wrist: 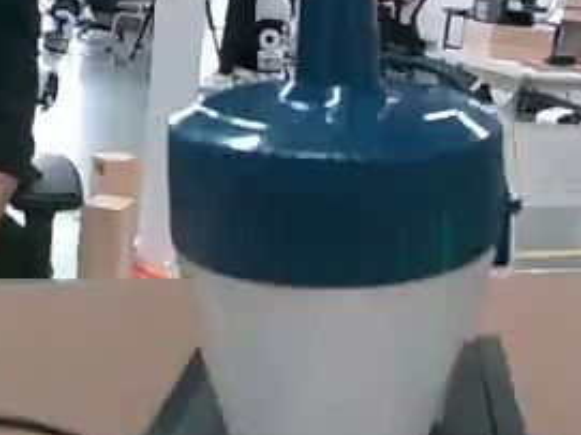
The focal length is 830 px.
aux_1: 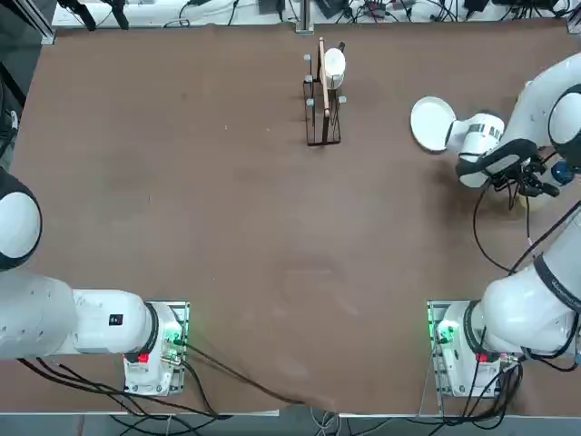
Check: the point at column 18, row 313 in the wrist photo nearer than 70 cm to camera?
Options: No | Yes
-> Yes
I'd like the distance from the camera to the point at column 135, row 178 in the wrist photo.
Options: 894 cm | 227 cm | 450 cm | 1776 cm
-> 227 cm
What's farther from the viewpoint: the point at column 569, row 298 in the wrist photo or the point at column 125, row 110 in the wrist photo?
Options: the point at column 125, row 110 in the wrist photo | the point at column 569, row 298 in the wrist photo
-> the point at column 125, row 110 in the wrist photo
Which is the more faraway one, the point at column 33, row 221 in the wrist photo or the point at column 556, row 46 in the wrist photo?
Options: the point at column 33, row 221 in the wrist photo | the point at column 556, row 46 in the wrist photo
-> the point at column 556, row 46 in the wrist photo
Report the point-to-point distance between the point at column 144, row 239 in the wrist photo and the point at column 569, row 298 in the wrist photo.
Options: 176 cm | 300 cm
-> 176 cm
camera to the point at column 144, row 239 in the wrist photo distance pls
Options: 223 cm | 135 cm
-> 223 cm
